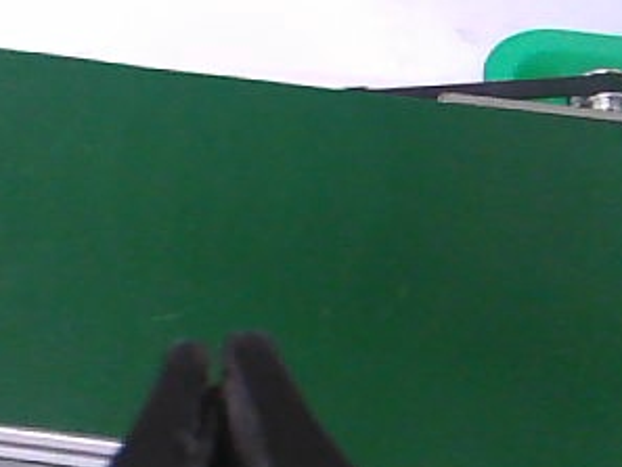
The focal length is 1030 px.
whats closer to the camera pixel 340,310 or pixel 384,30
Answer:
pixel 340,310
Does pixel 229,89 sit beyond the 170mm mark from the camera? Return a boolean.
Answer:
true
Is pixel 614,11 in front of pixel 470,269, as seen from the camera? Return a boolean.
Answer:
false
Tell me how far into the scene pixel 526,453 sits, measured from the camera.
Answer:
325mm
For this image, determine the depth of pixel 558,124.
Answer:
400mm
